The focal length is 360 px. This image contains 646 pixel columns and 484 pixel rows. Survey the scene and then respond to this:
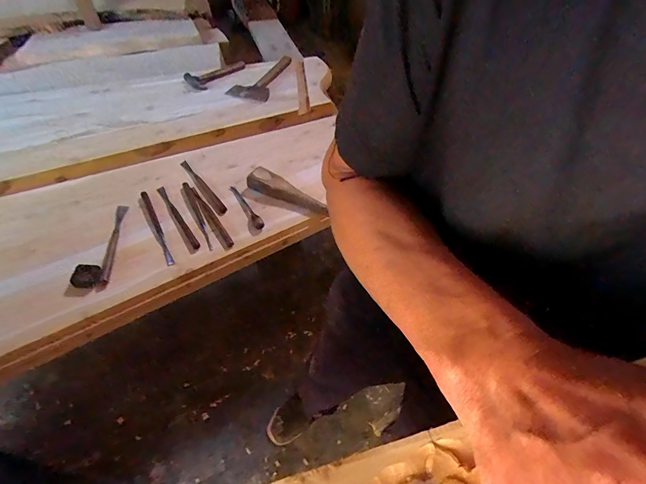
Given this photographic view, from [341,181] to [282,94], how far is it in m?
1.333

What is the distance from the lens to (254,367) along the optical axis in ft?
4.332

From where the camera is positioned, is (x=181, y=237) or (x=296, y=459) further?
(x=296, y=459)

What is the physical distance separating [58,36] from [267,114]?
1142 mm

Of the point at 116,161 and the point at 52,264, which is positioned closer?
the point at 52,264

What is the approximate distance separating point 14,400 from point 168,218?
84.7 cm

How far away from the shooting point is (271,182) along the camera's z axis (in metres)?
1.028

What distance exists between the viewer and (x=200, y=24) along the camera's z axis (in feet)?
6.878

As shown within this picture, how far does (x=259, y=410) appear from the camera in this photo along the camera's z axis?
49.49 inches

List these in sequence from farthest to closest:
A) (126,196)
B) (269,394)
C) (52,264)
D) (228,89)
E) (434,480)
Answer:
(228,89), (269,394), (126,196), (52,264), (434,480)

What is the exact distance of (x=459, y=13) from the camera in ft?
0.707

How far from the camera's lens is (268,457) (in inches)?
46.03

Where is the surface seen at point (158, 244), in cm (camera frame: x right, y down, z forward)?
(-41.3, 0.6, 91.4)

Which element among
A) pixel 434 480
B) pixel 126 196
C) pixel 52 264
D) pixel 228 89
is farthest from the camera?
pixel 228 89

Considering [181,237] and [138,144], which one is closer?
[181,237]

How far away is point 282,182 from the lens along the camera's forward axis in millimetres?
1037

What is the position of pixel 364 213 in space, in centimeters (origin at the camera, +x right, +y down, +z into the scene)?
(3.4, -2.3, 29.7)

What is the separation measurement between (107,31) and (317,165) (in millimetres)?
1327

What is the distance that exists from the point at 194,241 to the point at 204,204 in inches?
5.34

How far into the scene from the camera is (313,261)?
5.111 feet

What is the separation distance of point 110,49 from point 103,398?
1441 mm

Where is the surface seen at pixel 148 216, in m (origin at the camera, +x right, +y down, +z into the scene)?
(-0.473, -0.070, 0.987)

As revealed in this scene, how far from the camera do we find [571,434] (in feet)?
0.409
